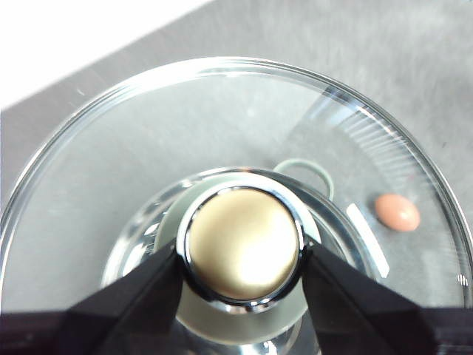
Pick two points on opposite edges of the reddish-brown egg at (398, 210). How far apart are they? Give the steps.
Real span ~ 4.4 cm
Edge pixels: (390, 227), (404, 198)
Span in the image = sqrt((404 - 390)**2 + (227 - 198)**2) = 32 px
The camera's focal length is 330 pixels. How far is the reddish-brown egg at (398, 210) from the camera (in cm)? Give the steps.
Depth = focal length * real span / span in the image = 330 * 4.4 / 32 = 45.4 cm
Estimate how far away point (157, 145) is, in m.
0.545
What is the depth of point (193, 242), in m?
0.104
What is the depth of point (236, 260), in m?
0.101
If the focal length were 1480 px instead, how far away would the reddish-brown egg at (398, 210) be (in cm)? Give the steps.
Depth = focal length * real span / span in the image = 1480 * 4.4 / 32 = 203.5 cm
